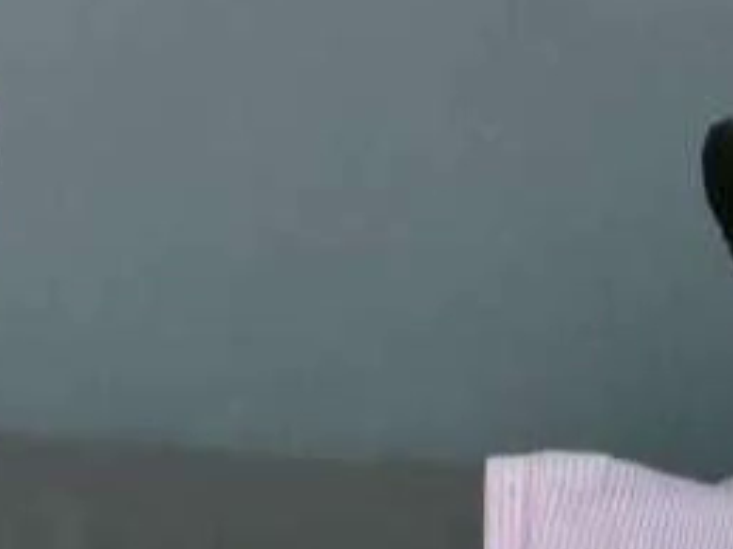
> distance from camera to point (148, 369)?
77.5 cm
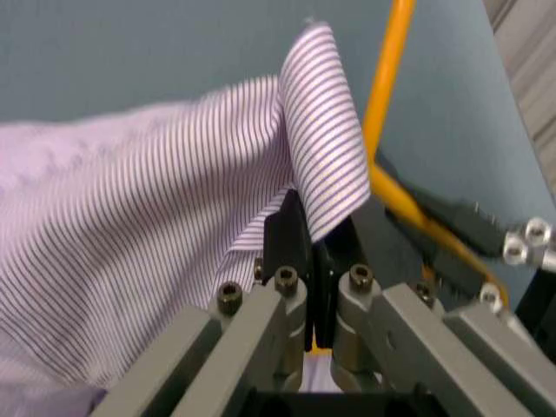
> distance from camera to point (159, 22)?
47.2 cm
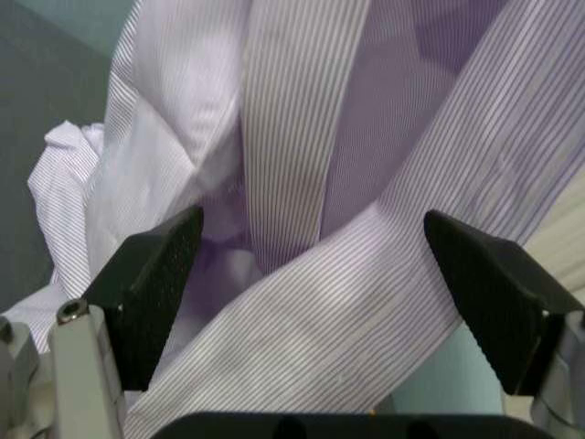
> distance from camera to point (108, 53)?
51.0 cm
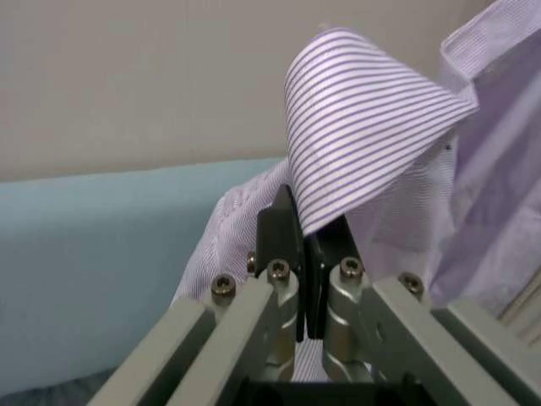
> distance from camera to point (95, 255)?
55.8 cm
